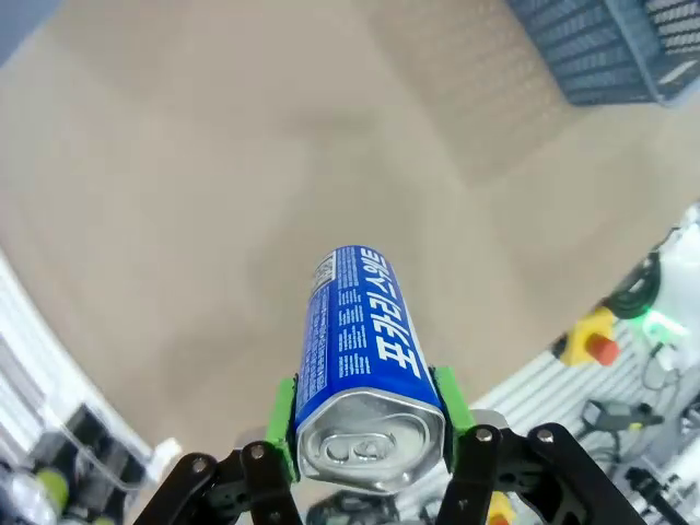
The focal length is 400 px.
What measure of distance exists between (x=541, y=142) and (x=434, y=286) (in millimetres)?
175

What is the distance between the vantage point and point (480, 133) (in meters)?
0.332

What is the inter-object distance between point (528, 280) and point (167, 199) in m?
0.346

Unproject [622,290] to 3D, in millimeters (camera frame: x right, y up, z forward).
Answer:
(422, -33, 516)

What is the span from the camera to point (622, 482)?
0.631 metres

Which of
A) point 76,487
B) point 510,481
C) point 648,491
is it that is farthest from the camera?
point 648,491

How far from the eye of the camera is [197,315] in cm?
34.0

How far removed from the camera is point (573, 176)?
1.151ft

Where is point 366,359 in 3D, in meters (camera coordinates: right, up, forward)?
(0.005, -0.028, 0.119)

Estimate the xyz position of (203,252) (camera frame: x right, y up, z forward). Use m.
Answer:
(-0.127, 0.015, 0.328)

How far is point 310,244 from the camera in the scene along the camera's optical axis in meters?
0.337

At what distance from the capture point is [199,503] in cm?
8.5

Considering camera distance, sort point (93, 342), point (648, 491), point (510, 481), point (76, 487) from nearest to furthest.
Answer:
1. point (510, 481)
2. point (76, 487)
3. point (93, 342)
4. point (648, 491)

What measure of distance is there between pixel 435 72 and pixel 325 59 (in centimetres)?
9.7

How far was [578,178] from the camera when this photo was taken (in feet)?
1.154

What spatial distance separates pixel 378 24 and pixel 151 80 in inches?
8.06

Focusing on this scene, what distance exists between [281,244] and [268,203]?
36 mm

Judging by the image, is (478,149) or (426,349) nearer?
(478,149)

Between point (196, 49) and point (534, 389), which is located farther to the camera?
point (534, 389)

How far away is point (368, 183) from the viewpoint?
332 millimetres

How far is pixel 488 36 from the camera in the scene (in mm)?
312

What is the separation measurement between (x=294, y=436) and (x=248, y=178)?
0.829ft
